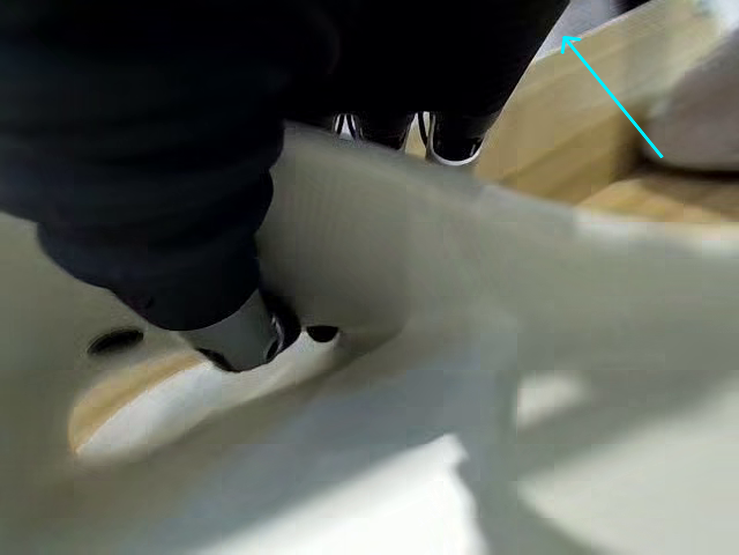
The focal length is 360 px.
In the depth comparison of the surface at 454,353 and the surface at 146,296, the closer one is the surface at 146,296.
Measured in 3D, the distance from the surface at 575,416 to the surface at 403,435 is 5 cm.
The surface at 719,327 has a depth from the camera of 11 cm.
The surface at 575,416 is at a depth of 10 cm.
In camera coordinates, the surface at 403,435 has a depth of 10 cm.
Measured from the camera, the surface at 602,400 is 11 cm away.
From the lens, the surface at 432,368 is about 12 cm away.
